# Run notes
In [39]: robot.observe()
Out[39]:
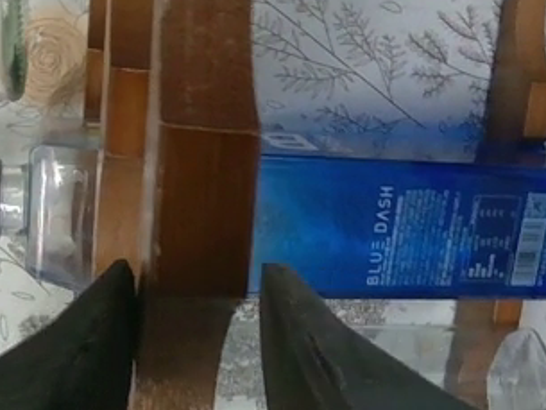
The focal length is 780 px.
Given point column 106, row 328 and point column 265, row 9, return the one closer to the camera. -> point column 106, row 328
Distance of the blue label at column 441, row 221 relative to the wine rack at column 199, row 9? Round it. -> 22 centimetres
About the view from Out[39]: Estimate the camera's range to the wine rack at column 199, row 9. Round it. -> 12 centimetres
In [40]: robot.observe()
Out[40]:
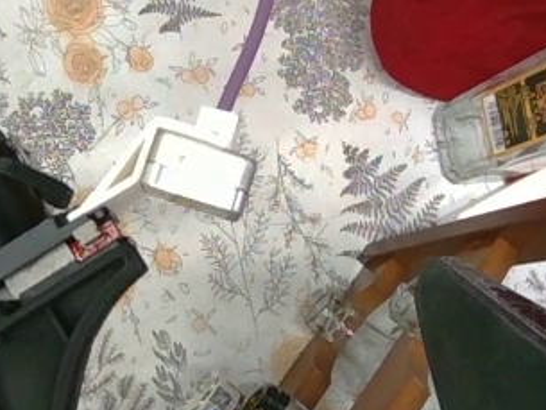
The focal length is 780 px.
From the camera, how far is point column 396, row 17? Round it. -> 54 centimetres
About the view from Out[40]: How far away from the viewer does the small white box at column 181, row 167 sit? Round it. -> 30 centimetres
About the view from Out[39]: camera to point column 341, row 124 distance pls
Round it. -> 40 centimetres
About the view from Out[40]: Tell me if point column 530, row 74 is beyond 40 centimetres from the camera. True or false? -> true
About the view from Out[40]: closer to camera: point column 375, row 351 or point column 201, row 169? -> point column 201, row 169
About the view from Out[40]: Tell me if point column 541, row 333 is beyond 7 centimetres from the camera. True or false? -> true
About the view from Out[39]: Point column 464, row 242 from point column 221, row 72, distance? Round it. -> 23 centimetres
